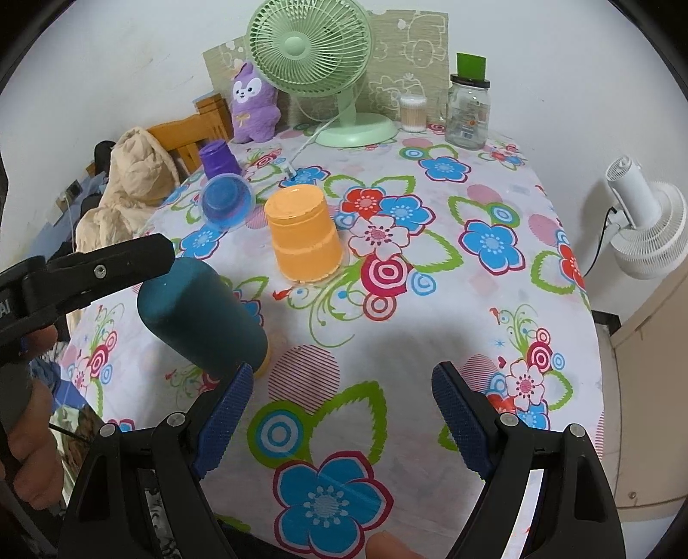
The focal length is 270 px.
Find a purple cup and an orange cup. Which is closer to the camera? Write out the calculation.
Purple cup: at (218, 160), depth ≈ 37.3 cm
Orange cup: at (306, 245), depth ≈ 22.0 cm
Depths: 22.0 < 37.3
Closer to the camera: orange cup
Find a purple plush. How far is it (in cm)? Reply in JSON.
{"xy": [256, 113], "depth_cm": 47.3}
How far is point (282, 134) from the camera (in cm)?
53.7
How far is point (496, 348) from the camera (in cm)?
19.3
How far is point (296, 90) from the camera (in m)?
0.357
